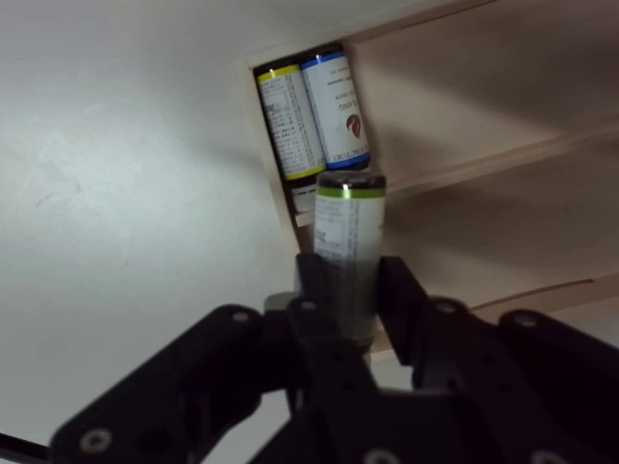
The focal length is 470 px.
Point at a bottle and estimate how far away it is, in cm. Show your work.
Location: (347, 225)
Edge pixels: (318, 254), (379, 259)
Size in pixels = √((379 - 318)² + (259 - 254)²) = 61 px
Physical size ≈ 2.1 cm
Depth = focal length × physical size / size in pixels = 470 × 2.1 / 61 = 16.2 cm
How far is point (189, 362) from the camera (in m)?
0.102
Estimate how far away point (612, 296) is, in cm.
27.1
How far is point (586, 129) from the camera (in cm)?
26.3
